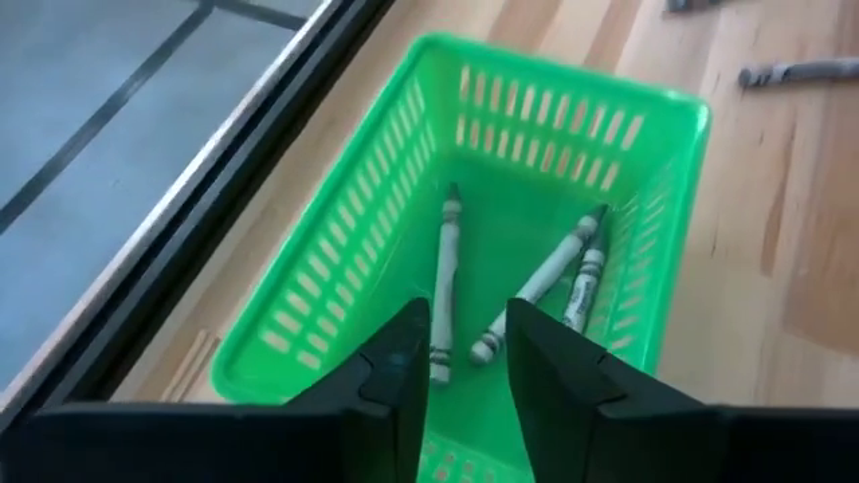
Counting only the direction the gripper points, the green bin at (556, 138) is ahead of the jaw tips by 9 cm.
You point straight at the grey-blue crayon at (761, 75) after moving 16 cm to the right and 6 cm up.
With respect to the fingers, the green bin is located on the right.
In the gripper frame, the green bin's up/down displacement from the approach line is 4 cm up.
